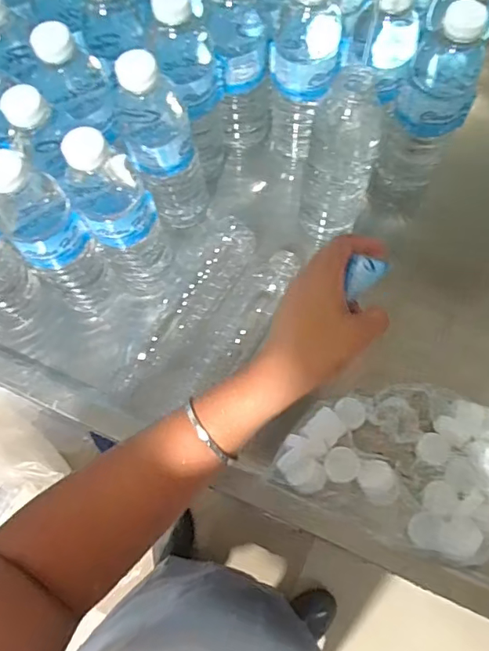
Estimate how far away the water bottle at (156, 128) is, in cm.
47.9
